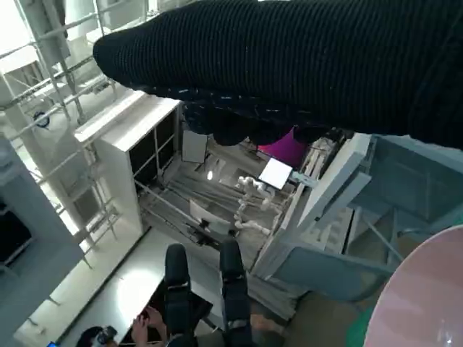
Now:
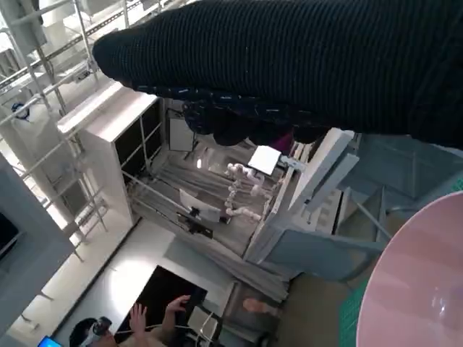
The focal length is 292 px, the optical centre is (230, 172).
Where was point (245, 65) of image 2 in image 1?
moved
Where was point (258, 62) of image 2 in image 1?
moved
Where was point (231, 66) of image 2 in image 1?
moved
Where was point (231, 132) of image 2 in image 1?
on the gripper
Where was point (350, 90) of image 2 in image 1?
on the gripper
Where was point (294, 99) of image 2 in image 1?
on the gripper
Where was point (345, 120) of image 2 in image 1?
on the gripper
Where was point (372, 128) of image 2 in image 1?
on the gripper
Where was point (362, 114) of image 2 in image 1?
on the gripper
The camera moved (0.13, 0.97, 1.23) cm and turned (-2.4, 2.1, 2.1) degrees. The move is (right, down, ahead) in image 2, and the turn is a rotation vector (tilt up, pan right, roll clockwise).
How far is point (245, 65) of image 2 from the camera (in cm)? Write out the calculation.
Match in image 1: it moved, so can't triangulate
Depth ≈ 7.6 cm
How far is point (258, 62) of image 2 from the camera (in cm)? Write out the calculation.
Match in image 1: it moved, so can't triangulate
Depth ≈ 7.5 cm
